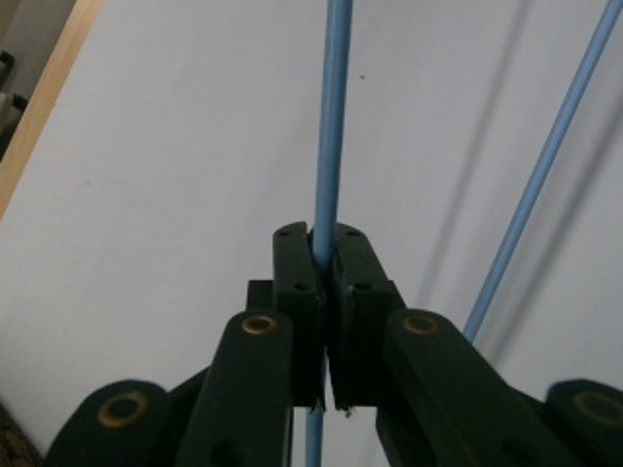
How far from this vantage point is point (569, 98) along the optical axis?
0.578 feet

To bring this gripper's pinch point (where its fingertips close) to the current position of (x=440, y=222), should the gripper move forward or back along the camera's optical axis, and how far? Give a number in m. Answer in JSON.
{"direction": "forward", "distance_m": 0.075}

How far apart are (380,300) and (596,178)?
0.438 ft

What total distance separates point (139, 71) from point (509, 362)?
30.3 centimetres

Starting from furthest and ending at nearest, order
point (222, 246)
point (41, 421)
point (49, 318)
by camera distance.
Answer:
point (49, 318)
point (41, 421)
point (222, 246)

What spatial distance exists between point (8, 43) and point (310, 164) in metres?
2.162

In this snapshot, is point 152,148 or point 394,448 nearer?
point 394,448

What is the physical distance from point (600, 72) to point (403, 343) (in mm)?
167

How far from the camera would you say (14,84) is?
1.617 metres

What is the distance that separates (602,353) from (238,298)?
0.509 ft

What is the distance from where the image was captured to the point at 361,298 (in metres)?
0.079

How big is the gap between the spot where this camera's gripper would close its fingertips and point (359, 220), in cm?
9.5

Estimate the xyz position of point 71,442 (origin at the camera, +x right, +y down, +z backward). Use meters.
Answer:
(-0.029, 0.025, -0.048)

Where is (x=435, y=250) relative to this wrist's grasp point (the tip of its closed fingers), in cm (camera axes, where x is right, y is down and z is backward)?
(5.3, 0.0, -7.3)

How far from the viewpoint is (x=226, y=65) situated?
0.269m

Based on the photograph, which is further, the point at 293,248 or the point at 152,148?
the point at 152,148

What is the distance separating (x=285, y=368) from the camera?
0.205 feet

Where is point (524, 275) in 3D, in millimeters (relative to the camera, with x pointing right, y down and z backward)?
(82, 16, -170)

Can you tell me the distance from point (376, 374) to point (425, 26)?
0.625ft

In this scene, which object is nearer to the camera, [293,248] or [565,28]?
[293,248]

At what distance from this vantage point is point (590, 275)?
0.530 feet

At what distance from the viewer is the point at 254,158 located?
0.241m

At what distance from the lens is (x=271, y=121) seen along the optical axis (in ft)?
0.794

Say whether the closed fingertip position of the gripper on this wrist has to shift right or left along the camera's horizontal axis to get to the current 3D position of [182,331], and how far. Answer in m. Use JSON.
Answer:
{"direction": "left", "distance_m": 0.073}

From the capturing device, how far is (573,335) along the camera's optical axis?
15.9 cm

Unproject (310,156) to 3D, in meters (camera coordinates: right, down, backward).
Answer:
(-0.001, -0.041, -0.225)

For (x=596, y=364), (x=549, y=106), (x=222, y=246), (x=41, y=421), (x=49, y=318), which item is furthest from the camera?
(x=49, y=318)
